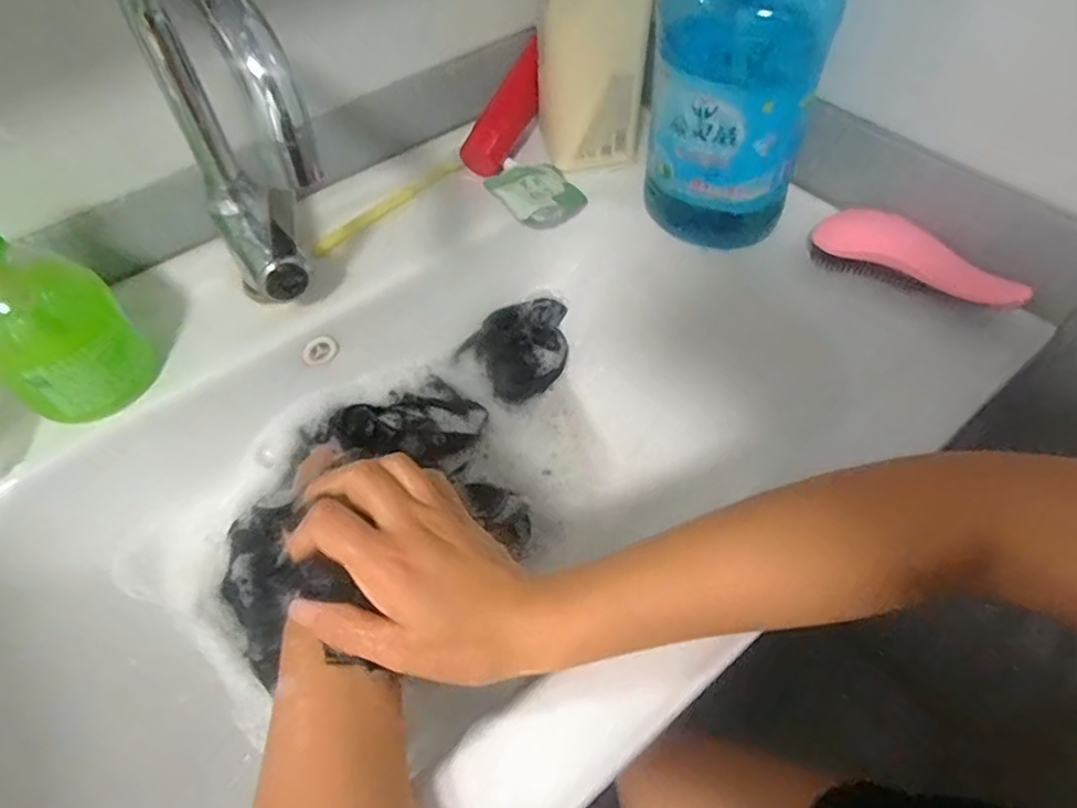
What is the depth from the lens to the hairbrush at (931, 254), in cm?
47.1
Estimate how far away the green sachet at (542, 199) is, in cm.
55.7
